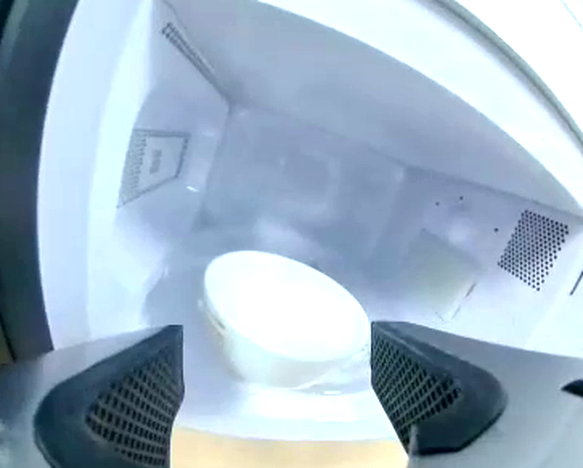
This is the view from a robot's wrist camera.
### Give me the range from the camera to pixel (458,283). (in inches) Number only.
8.6

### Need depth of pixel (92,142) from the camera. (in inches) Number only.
2.2

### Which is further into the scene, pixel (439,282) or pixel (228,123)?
pixel (228,123)

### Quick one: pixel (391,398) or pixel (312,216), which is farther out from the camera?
pixel (312,216)

